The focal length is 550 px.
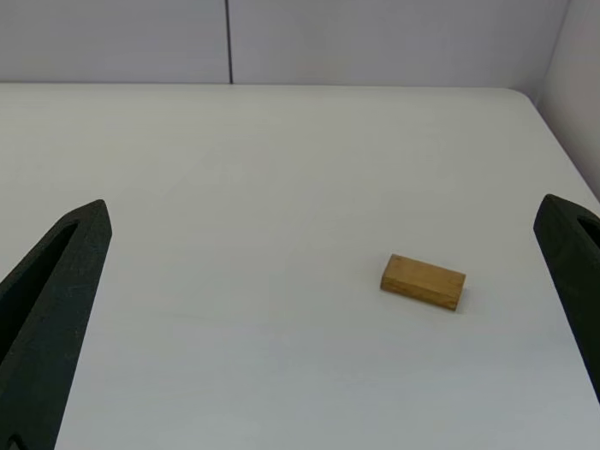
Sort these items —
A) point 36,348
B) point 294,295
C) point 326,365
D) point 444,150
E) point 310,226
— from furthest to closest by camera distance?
point 444,150 > point 310,226 > point 294,295 > point 326,365 > point 36,348

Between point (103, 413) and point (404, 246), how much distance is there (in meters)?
0.269

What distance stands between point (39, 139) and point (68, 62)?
0.456ft

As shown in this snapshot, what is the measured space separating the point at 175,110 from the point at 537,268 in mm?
435

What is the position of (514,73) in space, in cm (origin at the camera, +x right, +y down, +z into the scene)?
(26.6, -18.9, 70.6)

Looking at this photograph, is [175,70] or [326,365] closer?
[326,365]

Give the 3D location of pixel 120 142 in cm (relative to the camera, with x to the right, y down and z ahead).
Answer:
(-20.0, -9.1, 60.5)

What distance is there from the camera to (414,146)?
0.605 metres

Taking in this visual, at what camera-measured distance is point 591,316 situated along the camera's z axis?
0.104 m

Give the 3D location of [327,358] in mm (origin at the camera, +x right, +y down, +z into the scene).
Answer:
(18, 92, 378)

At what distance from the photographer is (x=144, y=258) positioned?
456mm

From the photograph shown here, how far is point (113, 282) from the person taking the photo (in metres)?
0.434

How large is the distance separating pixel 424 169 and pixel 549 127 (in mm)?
227

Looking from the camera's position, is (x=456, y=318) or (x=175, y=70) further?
(x=175, y=70)

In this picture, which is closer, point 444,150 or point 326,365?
point 326,365

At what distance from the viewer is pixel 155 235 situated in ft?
1.578

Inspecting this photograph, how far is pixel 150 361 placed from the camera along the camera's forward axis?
0.373m

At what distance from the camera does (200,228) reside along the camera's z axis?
1.602 ft

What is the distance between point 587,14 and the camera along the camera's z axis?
2.006ft

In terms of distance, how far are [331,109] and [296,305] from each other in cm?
32.6

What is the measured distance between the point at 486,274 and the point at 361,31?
358mm

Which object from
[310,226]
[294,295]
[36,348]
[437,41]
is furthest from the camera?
[437,41]

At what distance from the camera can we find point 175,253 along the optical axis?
0.463m
